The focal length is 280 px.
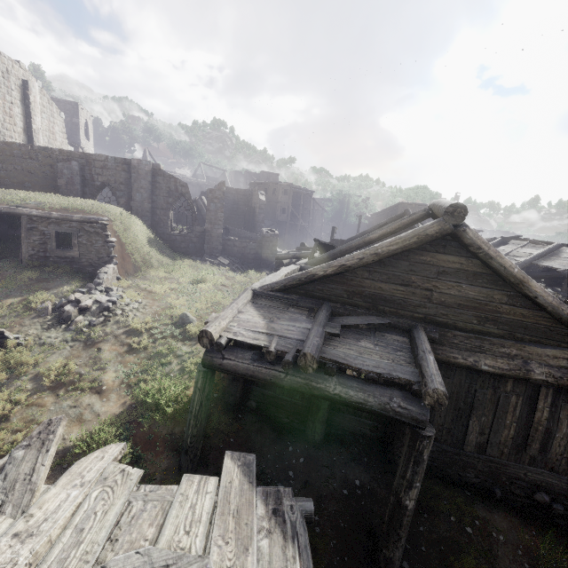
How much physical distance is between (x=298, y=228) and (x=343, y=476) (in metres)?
42.4

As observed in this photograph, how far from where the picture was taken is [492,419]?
6.70m

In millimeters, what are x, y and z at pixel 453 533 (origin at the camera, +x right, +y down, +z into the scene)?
(3736, 5491, 6242)

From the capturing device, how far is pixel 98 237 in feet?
45.8

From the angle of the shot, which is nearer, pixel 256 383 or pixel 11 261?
pixel 256 383

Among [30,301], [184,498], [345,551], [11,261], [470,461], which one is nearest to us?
[184,498]

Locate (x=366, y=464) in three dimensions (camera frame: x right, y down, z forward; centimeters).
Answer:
(210, 463, 728)

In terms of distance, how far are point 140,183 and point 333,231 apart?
15746mm

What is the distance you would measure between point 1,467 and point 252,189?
35.6 metres

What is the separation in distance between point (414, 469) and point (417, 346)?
228cm

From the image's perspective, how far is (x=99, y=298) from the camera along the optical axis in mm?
11695

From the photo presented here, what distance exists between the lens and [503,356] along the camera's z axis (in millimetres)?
6449

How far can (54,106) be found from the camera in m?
26.1

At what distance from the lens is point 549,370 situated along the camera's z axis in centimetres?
615

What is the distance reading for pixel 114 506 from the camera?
328 cm

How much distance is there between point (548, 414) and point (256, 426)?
696 cm

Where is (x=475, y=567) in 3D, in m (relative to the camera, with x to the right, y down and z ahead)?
(3.84, 5.70, 5.71)

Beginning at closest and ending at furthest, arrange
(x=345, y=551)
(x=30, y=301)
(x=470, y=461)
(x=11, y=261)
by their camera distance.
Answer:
(x=345, y=551) → (x=470, y=461) → (x=30, y=301) → (x=11, y=261)

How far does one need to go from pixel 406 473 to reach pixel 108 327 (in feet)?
35.1

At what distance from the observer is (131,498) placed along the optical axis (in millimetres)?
3465

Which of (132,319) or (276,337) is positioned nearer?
(276,337)

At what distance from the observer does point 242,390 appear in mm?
8422

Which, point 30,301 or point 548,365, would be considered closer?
point 548,365
